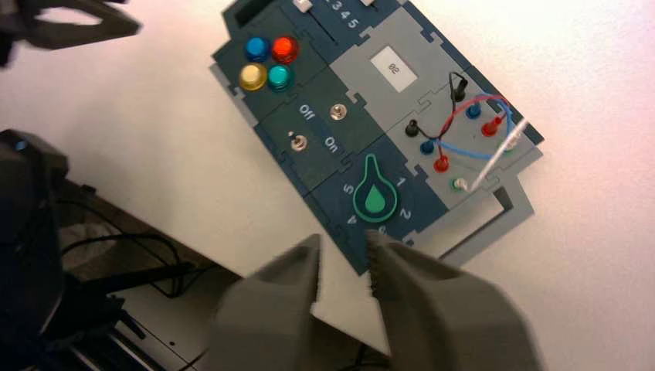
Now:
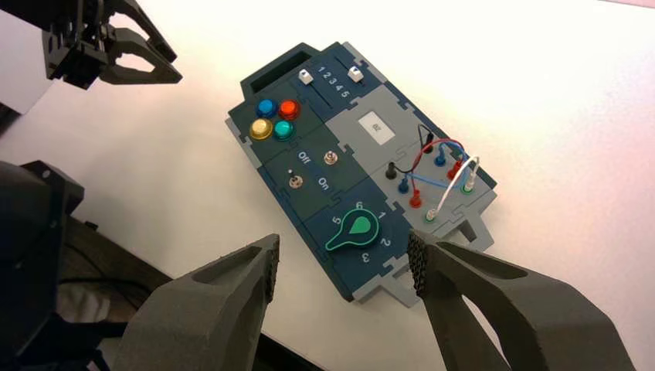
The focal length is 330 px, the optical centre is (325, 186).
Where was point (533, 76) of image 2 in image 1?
out of view
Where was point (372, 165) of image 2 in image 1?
[389, 118]
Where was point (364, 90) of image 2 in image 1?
[377, 17]
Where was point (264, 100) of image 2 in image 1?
[253, 38]
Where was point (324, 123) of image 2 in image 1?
[328, 65]
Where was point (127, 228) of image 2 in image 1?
[126, 190]
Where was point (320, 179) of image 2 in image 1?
[328, 139]
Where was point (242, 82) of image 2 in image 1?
[224, 13]
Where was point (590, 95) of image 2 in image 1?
out of view
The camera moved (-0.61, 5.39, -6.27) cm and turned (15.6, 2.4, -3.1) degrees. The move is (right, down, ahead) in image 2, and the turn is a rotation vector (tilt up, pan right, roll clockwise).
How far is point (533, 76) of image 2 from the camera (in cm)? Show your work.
Match in image 1: out of view, so can't triangulate
Estimated depth ≈ 50.6 cm
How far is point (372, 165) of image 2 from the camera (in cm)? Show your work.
Match in image 1: (389, 118)
Lens distortion: small
Corrected for the turn = (389, 118) rotated by (-15.6, -2.4, 3.1) degrees = (375, 212)
Disparity in y = 212 - 165 = 47 px
Pixels from centre = 212 - 186 = 26 px
Depth = (focal length * move down - pixels from centre * move ahead) / disparity = (330 * 5.39 - 26 * (-6.27)) / 47 = (1778.7 - (-163.02)) / 47 = 1941.72 / 47 = 41.3 cm
